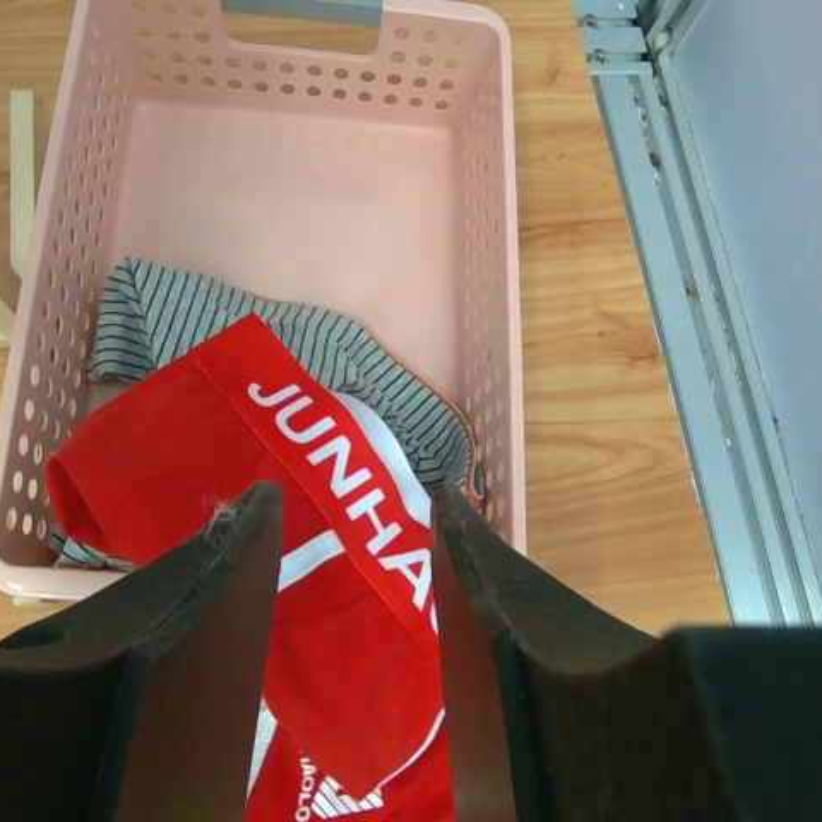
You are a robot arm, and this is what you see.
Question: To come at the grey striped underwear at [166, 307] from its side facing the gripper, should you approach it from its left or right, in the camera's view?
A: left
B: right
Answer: B

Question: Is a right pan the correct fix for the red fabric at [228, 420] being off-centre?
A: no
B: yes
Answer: A

